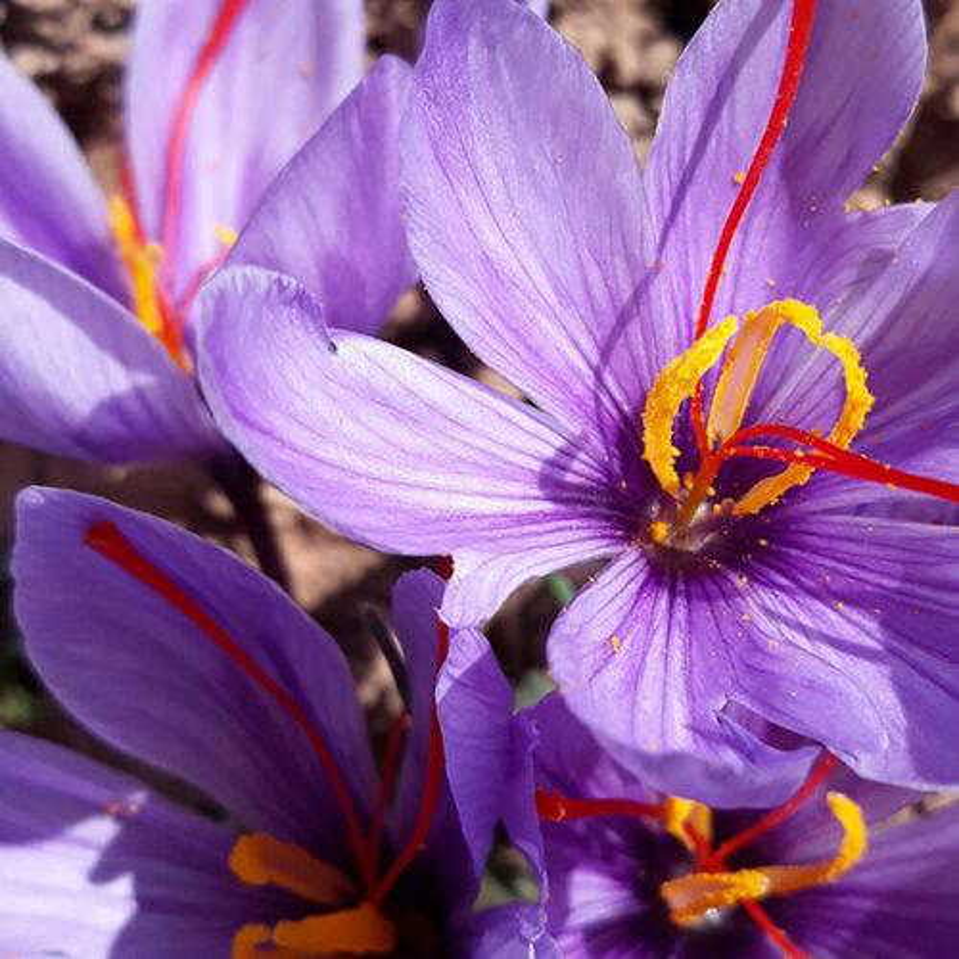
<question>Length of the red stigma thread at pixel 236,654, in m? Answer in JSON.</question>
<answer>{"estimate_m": 0.031}</answer>
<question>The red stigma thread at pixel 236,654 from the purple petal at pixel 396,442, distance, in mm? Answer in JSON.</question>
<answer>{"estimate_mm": 23}</answer>
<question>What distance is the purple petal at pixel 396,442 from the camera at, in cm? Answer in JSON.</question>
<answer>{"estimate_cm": 13.2}</answer>
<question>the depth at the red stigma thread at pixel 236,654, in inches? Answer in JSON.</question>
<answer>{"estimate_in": 5.7}</answer>
